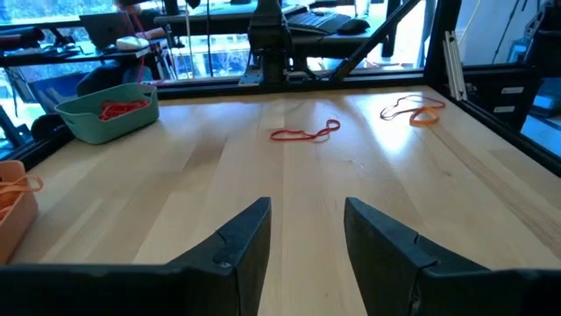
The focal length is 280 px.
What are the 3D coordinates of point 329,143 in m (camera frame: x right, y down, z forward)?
(0.069, -0.026, 0.426)

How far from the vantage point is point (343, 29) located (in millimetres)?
877

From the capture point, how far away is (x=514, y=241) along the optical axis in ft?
0.823

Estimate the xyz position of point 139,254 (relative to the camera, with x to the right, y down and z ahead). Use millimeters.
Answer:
(-135, 88, 266)

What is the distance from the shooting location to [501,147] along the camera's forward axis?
0.387 m

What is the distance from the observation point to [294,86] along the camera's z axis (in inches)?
24.75

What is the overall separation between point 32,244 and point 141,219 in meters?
0.104

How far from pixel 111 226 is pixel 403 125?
0.429m

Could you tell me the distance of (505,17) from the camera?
2790mm

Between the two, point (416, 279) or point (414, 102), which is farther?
point (414, 102)

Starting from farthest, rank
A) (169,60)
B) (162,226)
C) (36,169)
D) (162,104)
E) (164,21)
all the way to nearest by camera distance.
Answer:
(169,60) > (164,21) > (162,104) > (36,169) > (162,226)

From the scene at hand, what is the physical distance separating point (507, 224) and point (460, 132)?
7.88 inches

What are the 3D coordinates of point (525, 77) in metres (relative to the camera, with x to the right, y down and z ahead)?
(0.523, -0.180, 0.607)

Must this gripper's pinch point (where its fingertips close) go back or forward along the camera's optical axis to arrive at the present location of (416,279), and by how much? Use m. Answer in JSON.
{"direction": "back", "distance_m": 0.050}

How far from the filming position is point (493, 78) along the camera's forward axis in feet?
1.988

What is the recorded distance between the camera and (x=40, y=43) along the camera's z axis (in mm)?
1983

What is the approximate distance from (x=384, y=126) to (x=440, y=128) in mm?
84

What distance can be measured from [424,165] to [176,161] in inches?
13.26

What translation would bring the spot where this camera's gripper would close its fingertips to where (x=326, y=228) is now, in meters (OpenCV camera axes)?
(0.032, 0.047, 0.169)

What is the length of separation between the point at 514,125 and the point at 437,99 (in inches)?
10.73

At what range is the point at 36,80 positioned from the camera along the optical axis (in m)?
2.468

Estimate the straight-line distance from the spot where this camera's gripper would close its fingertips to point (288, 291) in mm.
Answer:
142

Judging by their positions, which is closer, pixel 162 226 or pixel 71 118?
pixel 162 226

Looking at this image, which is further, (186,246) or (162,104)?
(162,104)

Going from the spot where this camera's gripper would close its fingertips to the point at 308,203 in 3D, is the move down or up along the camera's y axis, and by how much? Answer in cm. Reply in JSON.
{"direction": "down", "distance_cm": 2.7}

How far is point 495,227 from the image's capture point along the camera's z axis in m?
0.266

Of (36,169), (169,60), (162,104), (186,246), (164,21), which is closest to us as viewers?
(186,246)
